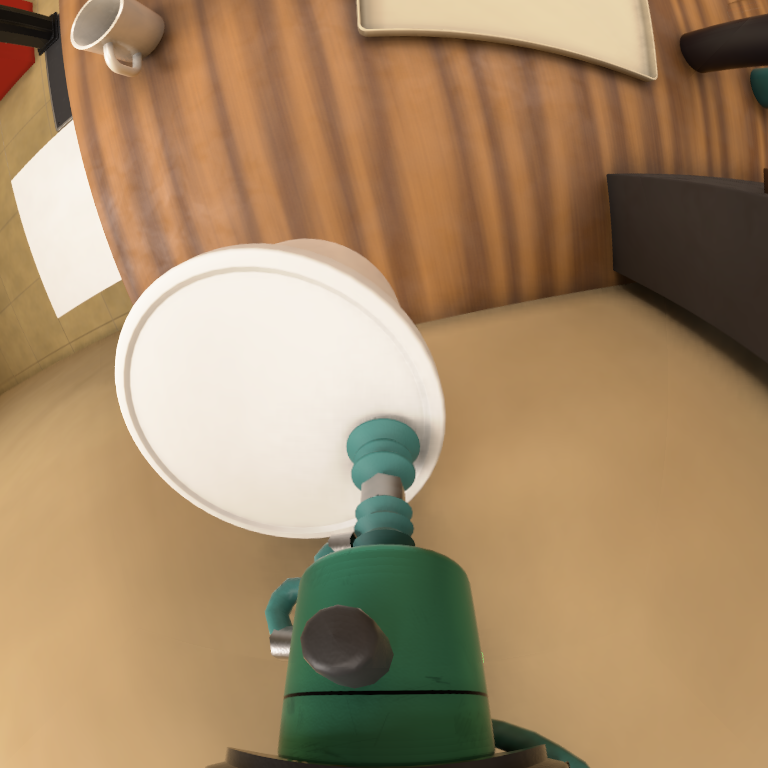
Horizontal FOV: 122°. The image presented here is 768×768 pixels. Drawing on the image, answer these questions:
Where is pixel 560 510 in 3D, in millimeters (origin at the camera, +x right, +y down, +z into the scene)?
(90, 64, 161)

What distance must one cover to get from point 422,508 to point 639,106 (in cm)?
48.6

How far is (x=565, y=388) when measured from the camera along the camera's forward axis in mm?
242

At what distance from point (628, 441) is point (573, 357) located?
0.107 metres

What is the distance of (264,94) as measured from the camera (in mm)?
271

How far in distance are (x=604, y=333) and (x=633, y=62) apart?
343 millimetres

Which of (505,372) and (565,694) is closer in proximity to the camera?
(565,694)

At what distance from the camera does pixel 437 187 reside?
1.080 feet

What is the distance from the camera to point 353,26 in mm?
235

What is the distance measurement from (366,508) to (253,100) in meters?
0.392

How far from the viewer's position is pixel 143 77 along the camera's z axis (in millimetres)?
238

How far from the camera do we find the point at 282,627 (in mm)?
69

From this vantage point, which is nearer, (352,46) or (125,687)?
(125,687)

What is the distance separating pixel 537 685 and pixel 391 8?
0.507 metres

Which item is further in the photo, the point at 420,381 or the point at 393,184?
the point at 393,184

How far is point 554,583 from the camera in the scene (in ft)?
0.426

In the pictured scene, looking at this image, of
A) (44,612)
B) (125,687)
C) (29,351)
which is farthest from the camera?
(29,351)

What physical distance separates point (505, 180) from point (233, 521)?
1.248ft

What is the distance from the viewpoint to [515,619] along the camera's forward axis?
0.122m

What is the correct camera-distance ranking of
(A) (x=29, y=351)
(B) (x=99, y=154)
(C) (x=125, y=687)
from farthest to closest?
(A) (x=29, y=351)
(B) (x=99, y=154)
(C) (x=125, y=687)

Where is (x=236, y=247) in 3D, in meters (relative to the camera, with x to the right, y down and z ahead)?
(-0.041, -0.038, 0.089)

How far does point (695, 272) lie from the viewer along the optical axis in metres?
0.224

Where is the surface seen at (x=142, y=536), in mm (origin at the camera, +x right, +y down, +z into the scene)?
(-179, 113, 210)
